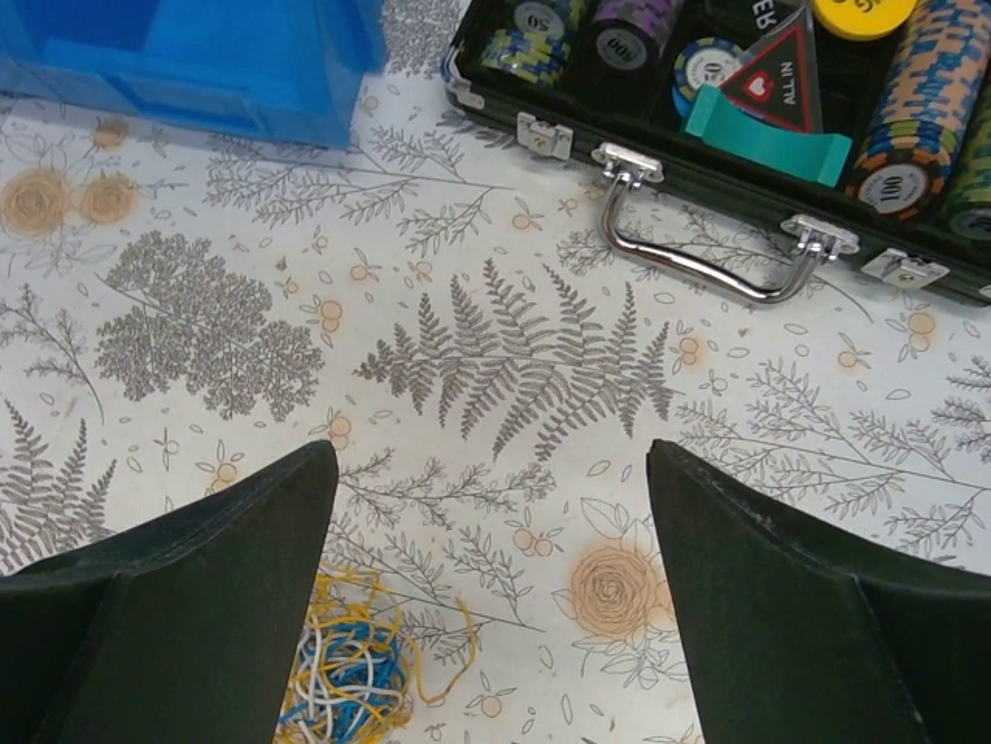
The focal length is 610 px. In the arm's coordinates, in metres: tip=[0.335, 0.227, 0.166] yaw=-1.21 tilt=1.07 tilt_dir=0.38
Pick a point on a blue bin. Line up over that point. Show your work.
Blue bin: pixel (177, 76)
Spot straight below the gripper: (508, 478)
Error right in the picture: about -0.148 m
Error up in the picture: about 0.177 m
Picture right, in the arm's axes = (cos(yaw), sin(yaw)) = (cos(-1.21), sin(-1.21)) = (0.353, -0.936)
Picture up, in the arm's axes = (-sin(yaw), cos(yaw)) = (0.936, 0.353)
Move = error right * picture right + error up * picture up = -0.148 * (0.353, -0.936) + 0.177 * (0.936, 0.353) = (0.113, 0.201) m
Target = tip + move = (0.335, 0.227) + (0.113, 0.201) = (0.448, 0.428) m
Distance to move = sqrt(0.113^2 + 0.201^2) = 0.231 m
Lined up to begin with (within 0.02 m)? 0.231 >= 0.02, so no
